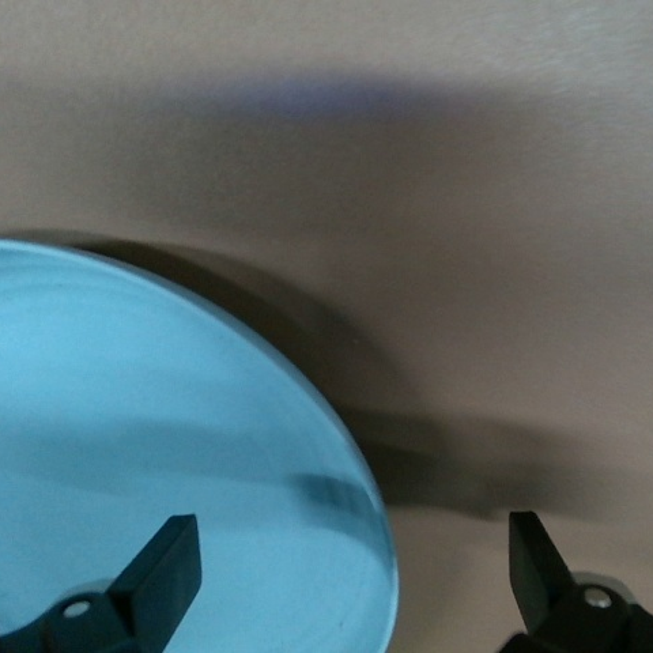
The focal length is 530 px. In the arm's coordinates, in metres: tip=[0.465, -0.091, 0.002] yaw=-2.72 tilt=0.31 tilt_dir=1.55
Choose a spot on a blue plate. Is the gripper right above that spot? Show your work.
Blue plate: pixel (128, 464)
Spot straight below the gripper: (356, 520)
Gap right in the image ≈ -0.076 m
Gap up in the image ≈ 0.012 m
Image right, in the arm's axes = (cos(yaw), sin(yaw)) = (cos(-2.72), sin(-2.72)) = (-0.912, -0.409)
Image up, in the arm's axes = (-sin(yaw), cos(yaw)) = (0.409, -0.912)
Move = gap right × image right + gap up × image up = -0.076 × (-0.912, -0.409) + 0.012 × (0.409, -0.912) = (0.074, 0.020) m
Target = tip + move = (0.465, -0.091) + (0.074, 0.020) = (0.539, -0.071) m
Distance to move = √(0.074² + 0.020²) = 0.077 m
Lined up (within 0.02 m)? 0.077 ≥ 0.02, so no
